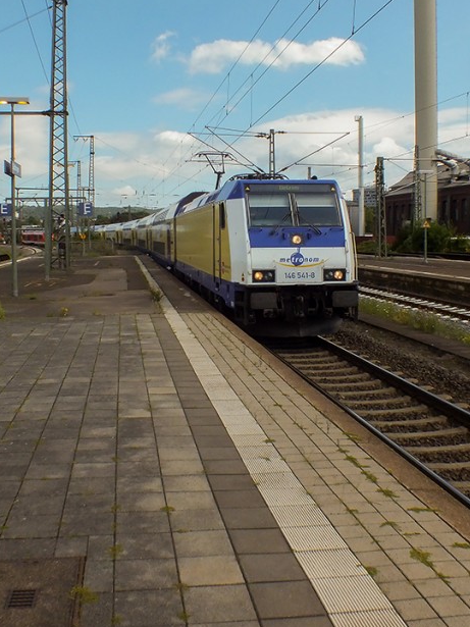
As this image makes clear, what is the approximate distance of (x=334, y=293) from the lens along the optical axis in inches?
510

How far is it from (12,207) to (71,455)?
14609 millimetres

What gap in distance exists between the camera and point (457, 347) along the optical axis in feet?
42.6

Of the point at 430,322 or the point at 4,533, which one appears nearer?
the point at 4,533

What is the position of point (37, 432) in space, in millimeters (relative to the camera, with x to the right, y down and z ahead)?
(-1692, 1011, 6305)

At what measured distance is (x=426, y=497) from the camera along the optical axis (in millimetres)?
5095

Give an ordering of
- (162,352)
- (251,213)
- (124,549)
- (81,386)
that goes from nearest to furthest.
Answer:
(124,549)
(81,386)
(162,352)
(251,213)

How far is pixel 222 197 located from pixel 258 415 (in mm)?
8322

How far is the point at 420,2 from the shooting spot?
213 ft

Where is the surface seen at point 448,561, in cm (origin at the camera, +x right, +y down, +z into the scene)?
(113, 131, 402)

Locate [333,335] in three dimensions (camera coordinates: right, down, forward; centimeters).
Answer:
(201, 44, 1492)

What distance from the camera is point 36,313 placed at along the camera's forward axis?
15896 millimetres

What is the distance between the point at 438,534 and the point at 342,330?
11.2 meters

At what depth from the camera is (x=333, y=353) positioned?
12564mm

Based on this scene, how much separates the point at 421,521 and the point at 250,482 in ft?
3.87

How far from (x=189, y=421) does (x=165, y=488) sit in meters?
1.79

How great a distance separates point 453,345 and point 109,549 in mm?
10264

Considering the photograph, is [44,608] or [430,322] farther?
[430,322]

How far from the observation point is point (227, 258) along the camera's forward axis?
1390 cm

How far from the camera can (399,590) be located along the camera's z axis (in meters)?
3.65

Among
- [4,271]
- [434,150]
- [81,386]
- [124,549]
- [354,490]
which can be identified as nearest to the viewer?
[124,549]

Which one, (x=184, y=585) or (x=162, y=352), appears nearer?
(x=184, y=585)

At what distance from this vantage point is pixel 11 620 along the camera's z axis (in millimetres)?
3316
